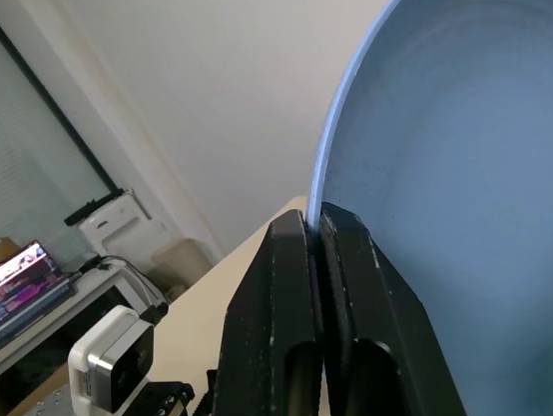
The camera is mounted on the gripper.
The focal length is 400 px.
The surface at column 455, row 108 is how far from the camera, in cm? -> 12.5
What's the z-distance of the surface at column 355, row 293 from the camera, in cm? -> 6.7
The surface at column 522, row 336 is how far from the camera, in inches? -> 5.5
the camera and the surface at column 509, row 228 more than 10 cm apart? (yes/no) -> yes
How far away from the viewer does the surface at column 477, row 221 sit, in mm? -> 128
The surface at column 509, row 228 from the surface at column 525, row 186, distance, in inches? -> 0.6
